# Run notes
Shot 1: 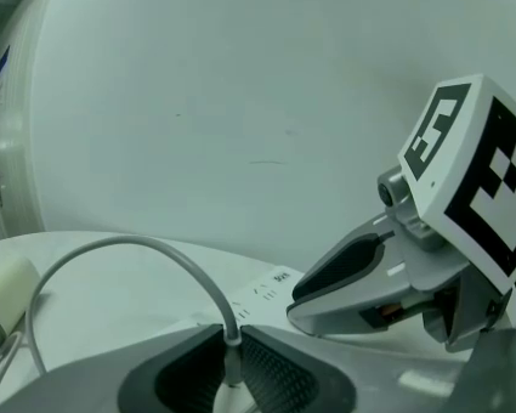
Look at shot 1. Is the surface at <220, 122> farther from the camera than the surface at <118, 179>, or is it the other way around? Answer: the surface at <118, 179>
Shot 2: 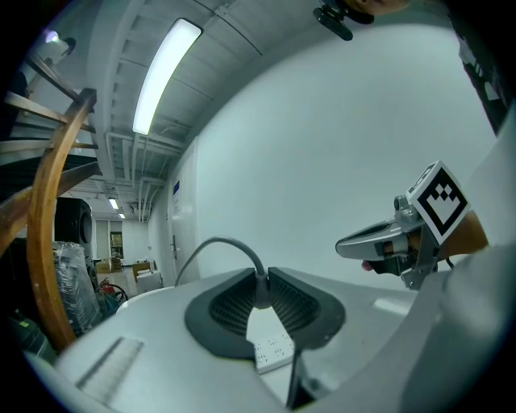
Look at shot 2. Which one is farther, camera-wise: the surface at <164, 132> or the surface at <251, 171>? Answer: the surface at <164, 132>
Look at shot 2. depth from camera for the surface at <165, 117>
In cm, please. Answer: 105.3 cm
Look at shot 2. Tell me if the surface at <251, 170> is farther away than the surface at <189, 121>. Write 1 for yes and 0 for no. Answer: 0
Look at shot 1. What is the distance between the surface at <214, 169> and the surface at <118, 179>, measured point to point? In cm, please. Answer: 23.9 cm
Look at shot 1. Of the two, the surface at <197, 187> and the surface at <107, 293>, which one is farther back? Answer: the surface at <197, 187>
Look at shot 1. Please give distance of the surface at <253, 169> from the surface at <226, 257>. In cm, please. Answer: 16.0 cm
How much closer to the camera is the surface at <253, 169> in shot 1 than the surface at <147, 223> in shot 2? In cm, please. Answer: 361.0 cm
